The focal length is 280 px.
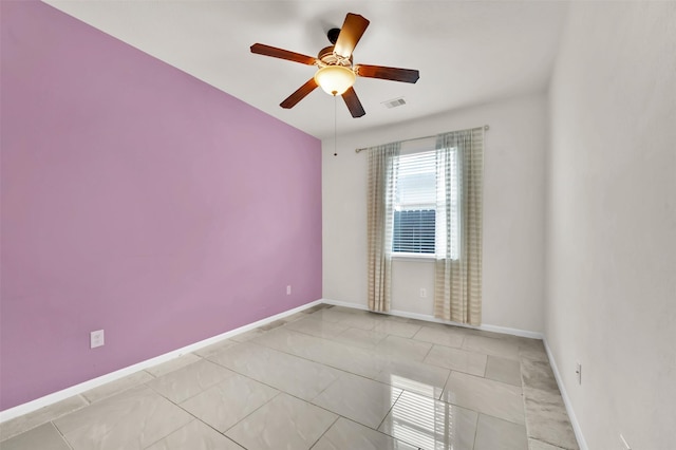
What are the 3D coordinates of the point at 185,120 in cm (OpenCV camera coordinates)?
(-148, -101, 271)

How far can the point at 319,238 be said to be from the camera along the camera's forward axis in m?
4.57

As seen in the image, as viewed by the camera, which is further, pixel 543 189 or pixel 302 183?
pixel 302 183

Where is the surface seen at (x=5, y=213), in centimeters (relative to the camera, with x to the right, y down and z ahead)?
(-205, -7, 173)

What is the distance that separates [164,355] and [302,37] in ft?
9.73

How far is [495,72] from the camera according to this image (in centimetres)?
267

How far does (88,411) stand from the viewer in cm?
182

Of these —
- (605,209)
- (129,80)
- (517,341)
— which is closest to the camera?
(605,209)

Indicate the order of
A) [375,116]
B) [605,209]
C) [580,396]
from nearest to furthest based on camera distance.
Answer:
[605,209]
[580,396]
[375,116]

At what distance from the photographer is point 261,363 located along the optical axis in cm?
250

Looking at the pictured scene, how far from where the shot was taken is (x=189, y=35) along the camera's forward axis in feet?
7.14

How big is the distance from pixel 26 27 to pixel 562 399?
4.34 meters

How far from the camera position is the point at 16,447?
153cm

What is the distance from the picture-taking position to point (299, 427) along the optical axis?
169 centimetres

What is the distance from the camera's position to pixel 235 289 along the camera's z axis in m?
3.18

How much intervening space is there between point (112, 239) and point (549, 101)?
4.15 meters

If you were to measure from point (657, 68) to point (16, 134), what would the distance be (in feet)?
10.2

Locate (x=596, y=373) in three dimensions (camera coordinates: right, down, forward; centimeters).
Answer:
(121, 69, 131)

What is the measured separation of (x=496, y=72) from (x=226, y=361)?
12.1 ft

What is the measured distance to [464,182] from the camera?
11.1ft

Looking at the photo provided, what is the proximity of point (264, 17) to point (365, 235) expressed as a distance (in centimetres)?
293

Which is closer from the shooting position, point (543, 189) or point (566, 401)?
point (566, 401)

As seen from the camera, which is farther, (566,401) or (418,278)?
(418,278)
